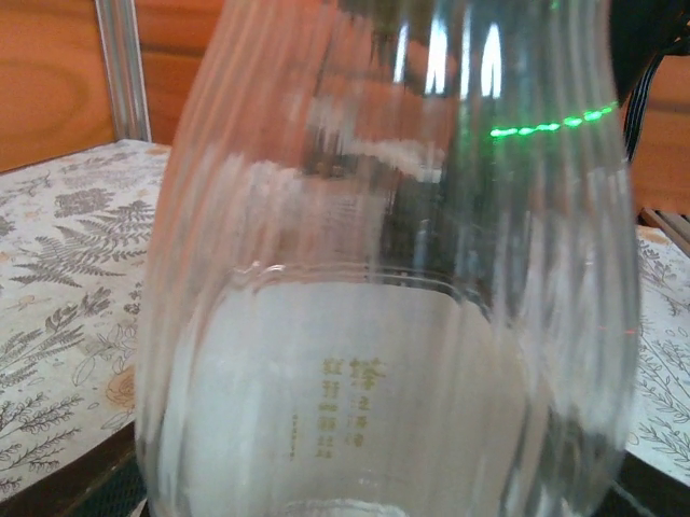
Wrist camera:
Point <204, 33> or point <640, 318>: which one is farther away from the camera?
point <204, 33>
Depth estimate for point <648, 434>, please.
approximately 0.214 meters
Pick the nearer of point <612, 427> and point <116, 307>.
point <612, 427>
